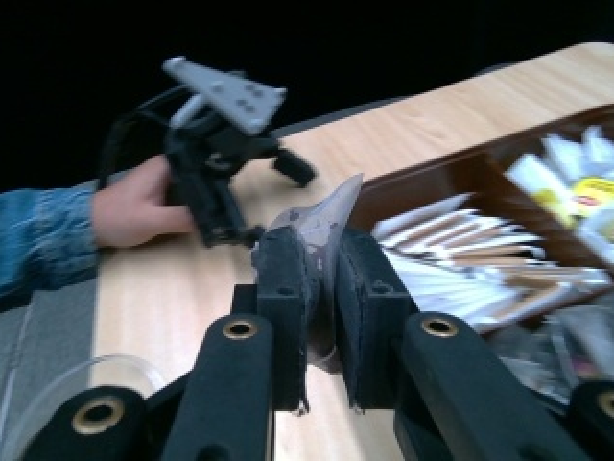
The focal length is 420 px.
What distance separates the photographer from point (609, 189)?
279mm

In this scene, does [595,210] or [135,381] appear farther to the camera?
[135,381]

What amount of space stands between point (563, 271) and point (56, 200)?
1.211 ft

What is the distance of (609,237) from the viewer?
25.8 cm

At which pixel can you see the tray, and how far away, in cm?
(448, 173), 30.6 cm

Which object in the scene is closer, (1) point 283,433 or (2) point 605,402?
(2) point 605,402

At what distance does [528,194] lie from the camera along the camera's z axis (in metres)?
0.283

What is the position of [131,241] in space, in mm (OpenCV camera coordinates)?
(-151, 9, 349)

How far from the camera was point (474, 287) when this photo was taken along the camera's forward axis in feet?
0.773

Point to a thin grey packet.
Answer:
(325, 219)

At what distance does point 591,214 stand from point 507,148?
7.6 cm

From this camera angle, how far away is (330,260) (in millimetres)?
97

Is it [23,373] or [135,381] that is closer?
[135,381]

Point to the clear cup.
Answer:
(64, 394)

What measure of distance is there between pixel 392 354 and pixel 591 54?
56.3cm

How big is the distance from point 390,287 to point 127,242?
0.322m

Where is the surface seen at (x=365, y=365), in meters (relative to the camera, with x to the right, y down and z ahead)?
(0.011, 0.025, 0.079)

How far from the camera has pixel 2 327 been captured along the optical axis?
1327 mm

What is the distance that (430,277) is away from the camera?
9.65 inches

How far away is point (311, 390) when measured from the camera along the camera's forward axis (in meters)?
0.262
